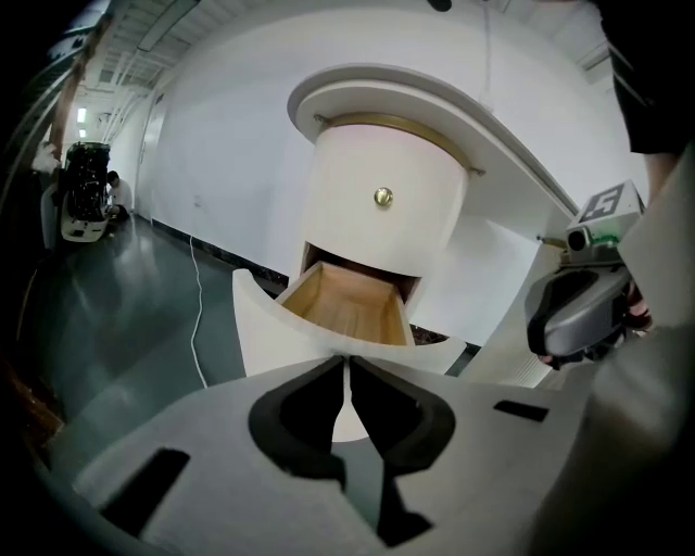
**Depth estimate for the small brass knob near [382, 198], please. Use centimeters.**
22.5 centimeters.

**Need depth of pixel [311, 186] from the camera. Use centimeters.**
30.1 centimeters.

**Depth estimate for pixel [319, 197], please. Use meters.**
0.279 meters.

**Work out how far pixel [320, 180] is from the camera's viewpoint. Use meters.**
0.273 meters.

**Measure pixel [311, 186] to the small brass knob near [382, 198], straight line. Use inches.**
6.3 inches.

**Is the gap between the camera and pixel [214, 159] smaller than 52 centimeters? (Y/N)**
N.

